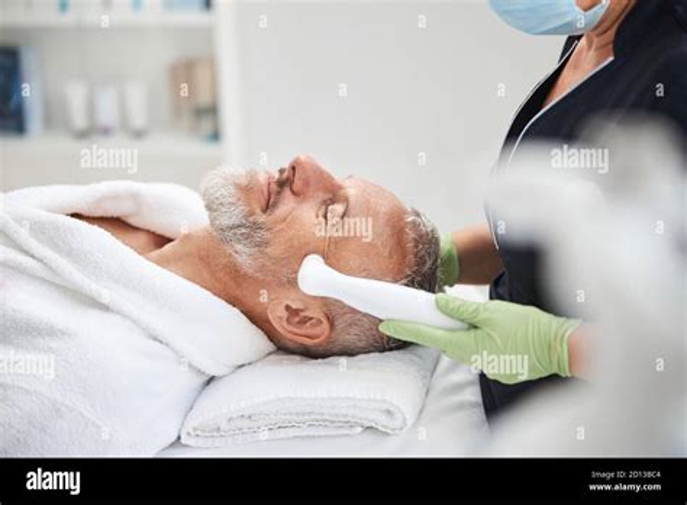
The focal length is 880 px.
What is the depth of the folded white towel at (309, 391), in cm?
105.6
